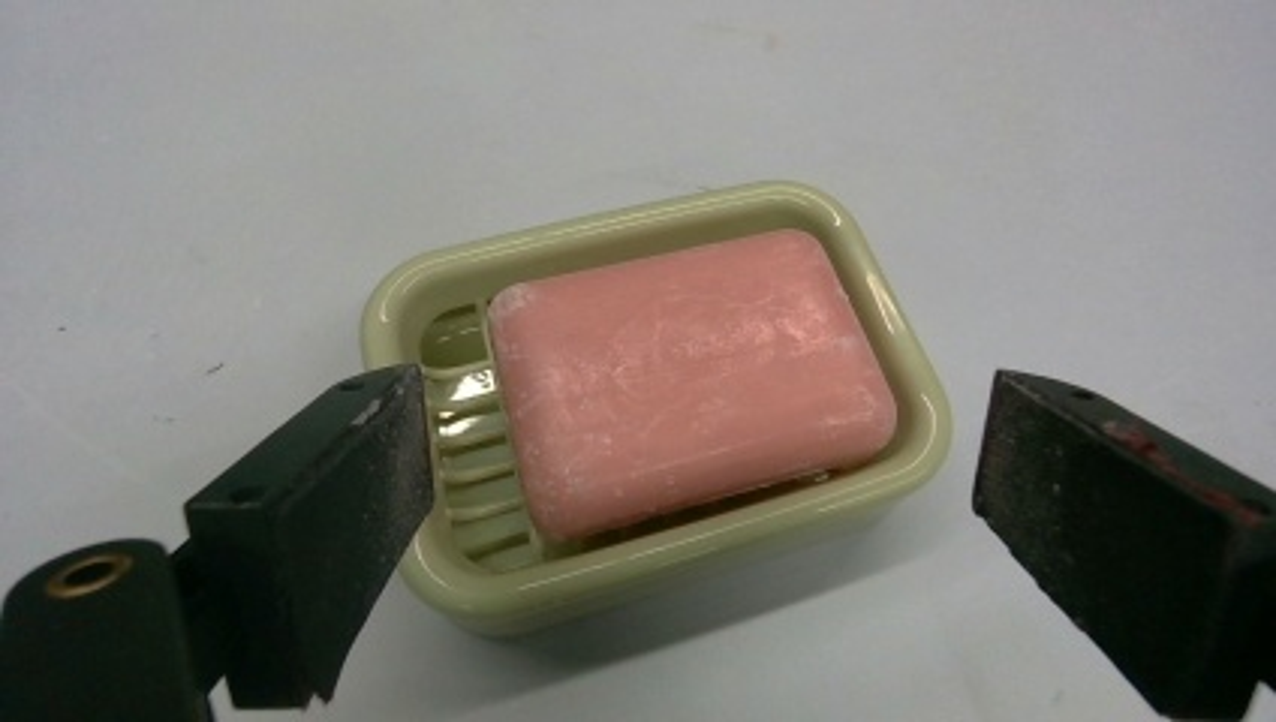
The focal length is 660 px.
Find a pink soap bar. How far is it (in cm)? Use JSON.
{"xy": [687, 371], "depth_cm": 13.1}
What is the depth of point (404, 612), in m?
0.150
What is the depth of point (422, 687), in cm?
14.4
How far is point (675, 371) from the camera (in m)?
0.130
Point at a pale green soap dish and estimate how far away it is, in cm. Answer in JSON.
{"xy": [476, 567], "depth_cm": 13.1}
